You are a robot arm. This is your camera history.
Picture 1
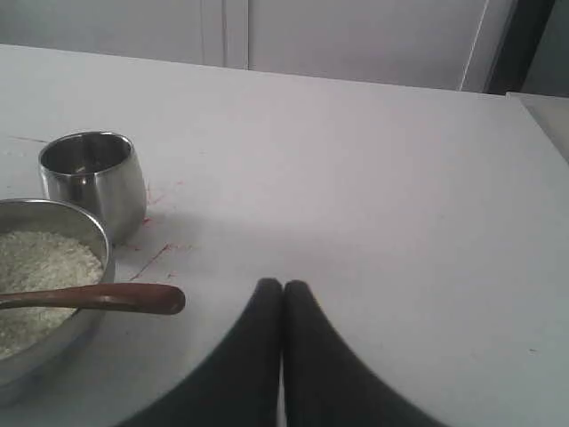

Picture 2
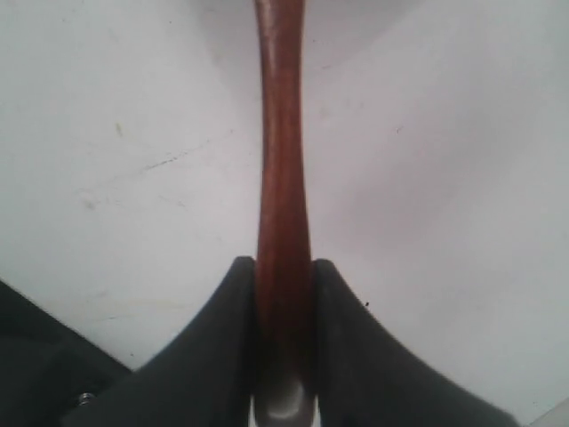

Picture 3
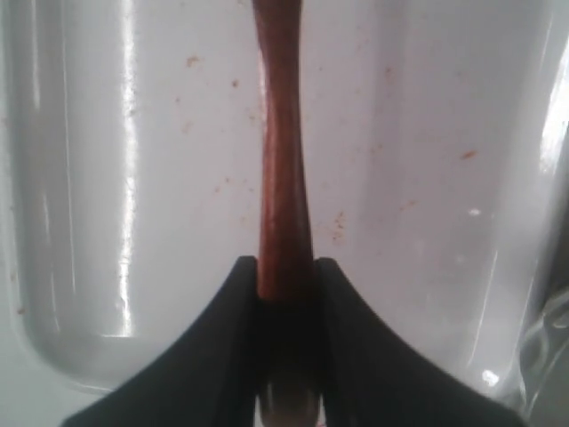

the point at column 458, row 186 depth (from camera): 15.7 centimeters
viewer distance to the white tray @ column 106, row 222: 17.2 centimeters
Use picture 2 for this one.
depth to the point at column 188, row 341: 7.9 centimeters
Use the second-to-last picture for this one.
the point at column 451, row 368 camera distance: 31.6 centimeters
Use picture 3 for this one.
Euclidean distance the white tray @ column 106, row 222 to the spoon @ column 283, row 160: 10.4 centimeters
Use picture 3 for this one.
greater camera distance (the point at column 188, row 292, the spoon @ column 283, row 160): The point at column 188, row 292
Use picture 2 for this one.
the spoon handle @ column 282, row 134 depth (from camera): 10.0 centimeters
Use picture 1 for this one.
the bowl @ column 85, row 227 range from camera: 30.2 centimeters
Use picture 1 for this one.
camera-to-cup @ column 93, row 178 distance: 33.4 centimeters
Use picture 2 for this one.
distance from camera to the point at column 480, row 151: 25.7 centimeters
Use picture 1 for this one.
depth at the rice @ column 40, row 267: 29.7 centimeters
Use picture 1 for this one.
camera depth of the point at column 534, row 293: 36.5 centimeters
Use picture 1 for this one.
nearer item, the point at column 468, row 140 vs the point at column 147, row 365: The point at column 147, row 365
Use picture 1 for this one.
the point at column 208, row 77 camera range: 71.7 centimeters
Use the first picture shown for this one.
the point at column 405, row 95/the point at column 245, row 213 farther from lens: The point at column 405, row 95
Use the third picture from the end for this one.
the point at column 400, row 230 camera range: 42.3 centimeters
